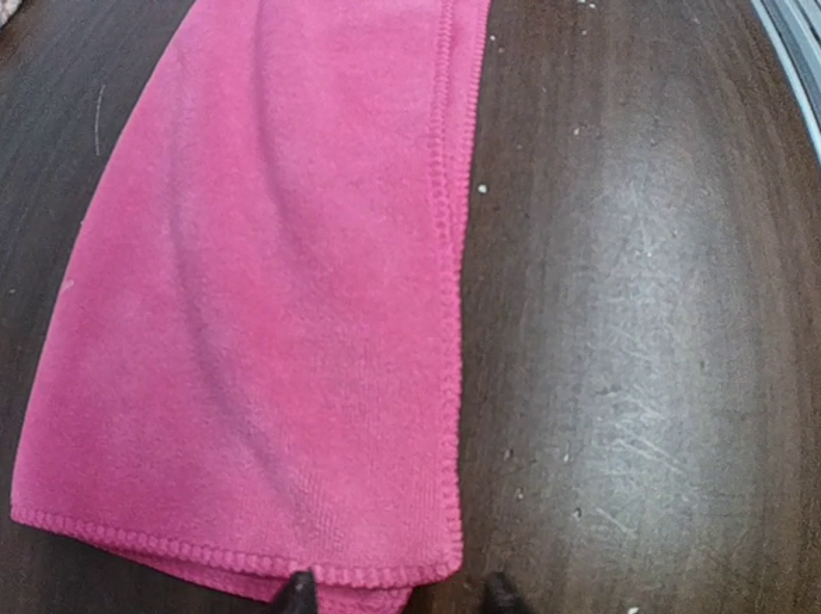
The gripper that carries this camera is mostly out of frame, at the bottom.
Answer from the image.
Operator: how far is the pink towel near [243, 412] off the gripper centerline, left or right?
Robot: Should be 4.3 cm left.
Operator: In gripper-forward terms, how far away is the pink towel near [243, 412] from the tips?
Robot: Close to 4.4 cm.
